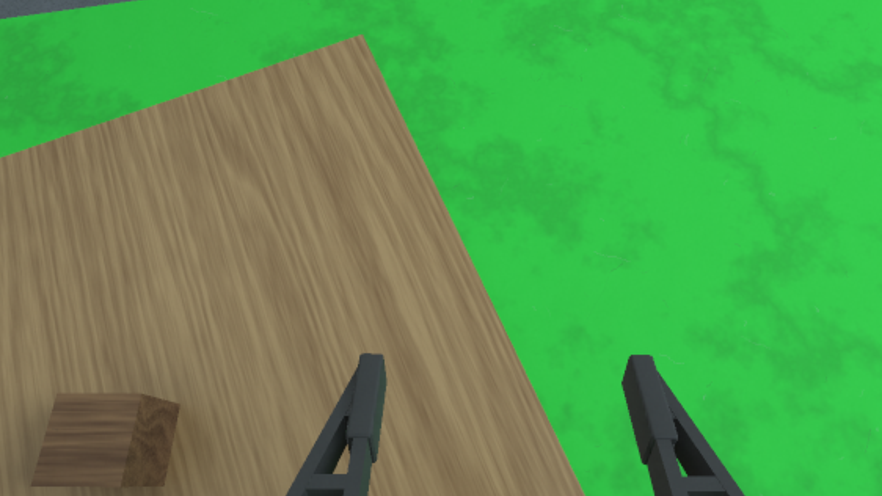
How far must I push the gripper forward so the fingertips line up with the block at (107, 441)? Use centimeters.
about 2.4 centimeters
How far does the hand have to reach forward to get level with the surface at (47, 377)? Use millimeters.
about 63 millimeters
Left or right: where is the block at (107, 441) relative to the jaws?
left
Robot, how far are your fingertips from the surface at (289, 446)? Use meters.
about 0.134 meters
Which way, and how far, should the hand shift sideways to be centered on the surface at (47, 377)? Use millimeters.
185 millimeters left
